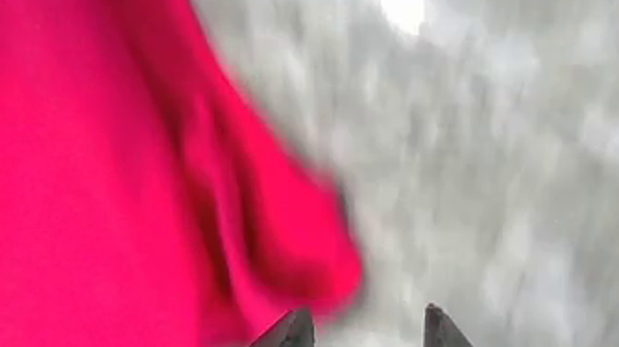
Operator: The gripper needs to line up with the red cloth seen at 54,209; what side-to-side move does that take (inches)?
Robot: 4.6 in left.
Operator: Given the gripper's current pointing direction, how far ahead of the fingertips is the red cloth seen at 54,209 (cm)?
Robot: 9.1 cm.
